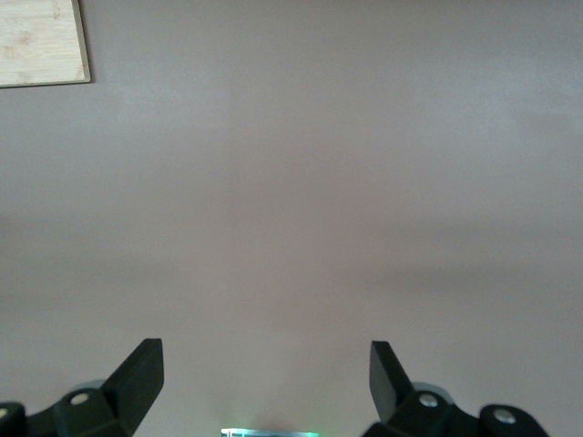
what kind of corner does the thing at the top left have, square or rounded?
a square corner

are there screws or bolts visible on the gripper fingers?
yes, there are

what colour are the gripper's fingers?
the gripper's fingers are black.

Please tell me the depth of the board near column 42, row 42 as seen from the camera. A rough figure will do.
54 centimeters

